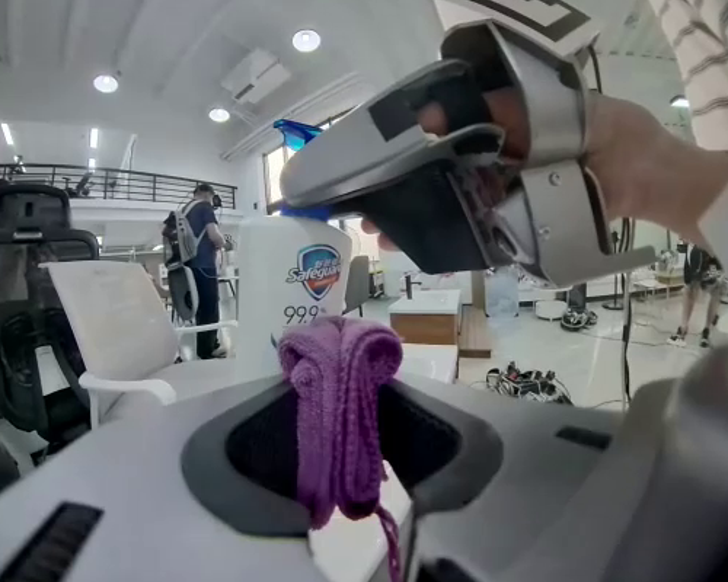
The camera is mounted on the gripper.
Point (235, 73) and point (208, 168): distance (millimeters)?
About 2596 mm.
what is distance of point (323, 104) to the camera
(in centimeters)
About 386.1 cm.
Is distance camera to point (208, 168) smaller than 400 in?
Yes.
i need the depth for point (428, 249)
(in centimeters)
About 13.2 cm.
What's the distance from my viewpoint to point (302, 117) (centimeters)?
About 412.4 cm.
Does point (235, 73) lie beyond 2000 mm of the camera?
Yes.
